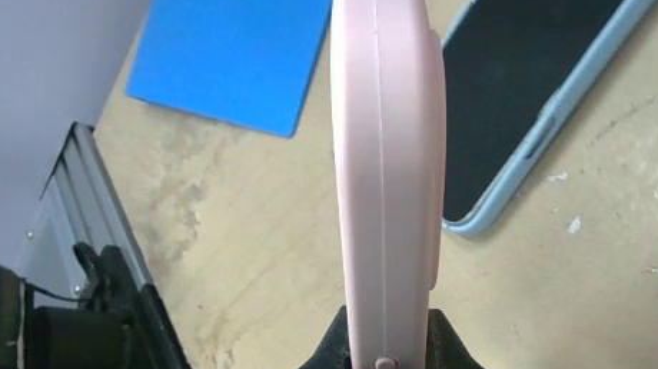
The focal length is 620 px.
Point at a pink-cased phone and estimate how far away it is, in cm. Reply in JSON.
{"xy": [386, 57], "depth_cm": 7.1}
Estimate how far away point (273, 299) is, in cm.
35.9
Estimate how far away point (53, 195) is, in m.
0.628
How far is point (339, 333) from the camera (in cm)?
12.1
